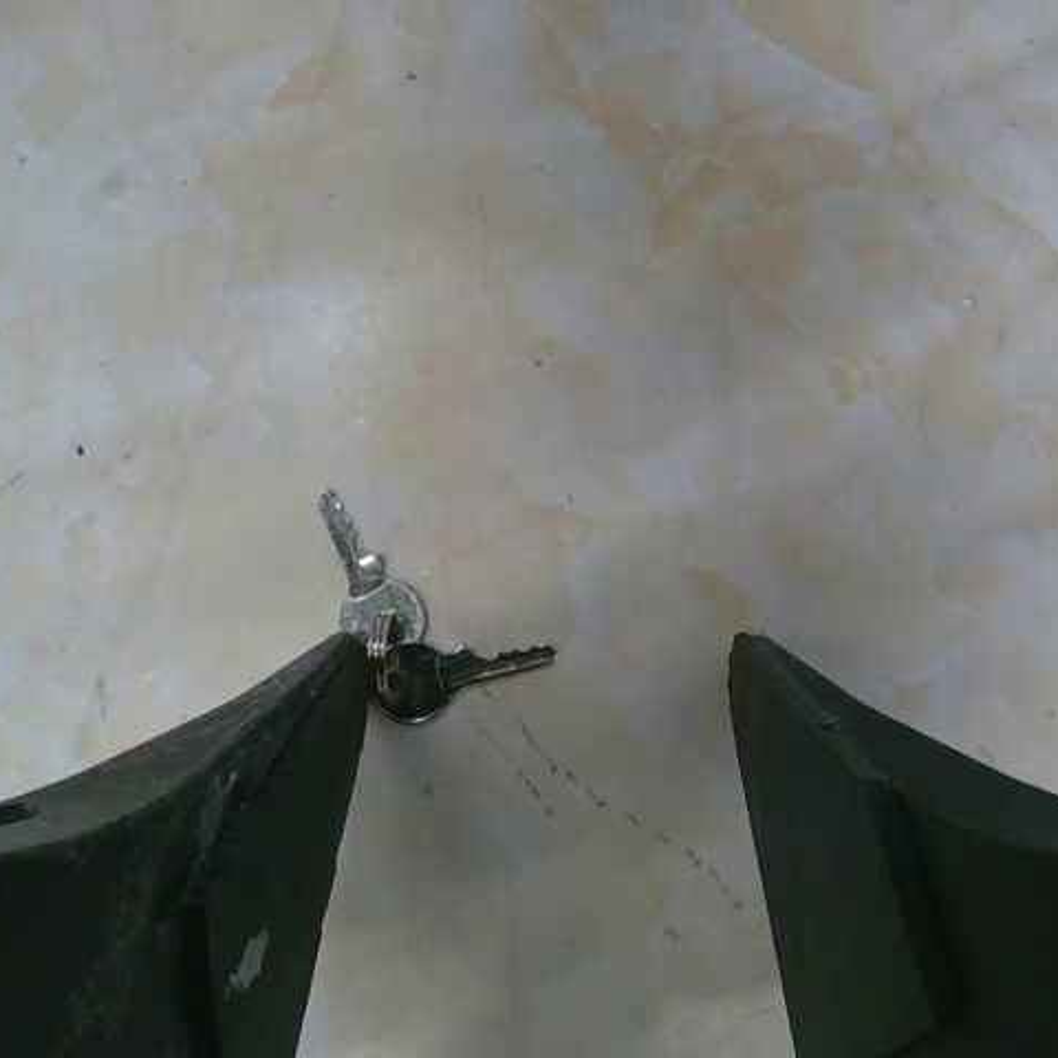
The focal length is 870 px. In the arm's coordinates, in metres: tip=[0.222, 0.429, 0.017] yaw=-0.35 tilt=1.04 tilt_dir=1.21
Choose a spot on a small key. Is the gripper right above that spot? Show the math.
Small key: pixel (422, 677)
Going straight down, the gripper lands at: (553, 653)
Gap right in the image ~ -0.023 m
Gap up in the image ~ -0.004 m
Image right, in the arm's axes = (cos(yaw), sin(yaw)) = (cos(-0.35), sin(-0.35)) = (0.939, -0.343)
Image up, in the arm's axes = (-sin(yaw), cos(yaw)) = (0.343, 0.939)
Move = gap right * image right + gap up * image up = -0.023 * (0.939, -0.343) + (-0.004) * (0.343, 0.939) = (-0.023, 0.004) m
New position = tip + move = (0.222, 0.429) + (-0.023, 0.004) = (0.199, 0.433) m
Length of the move = sqrt((-0.023)**2 + 0.004**2) = 0.023 m
Lined up (within 0.02 m)? 0.023 >= 0.02, so no
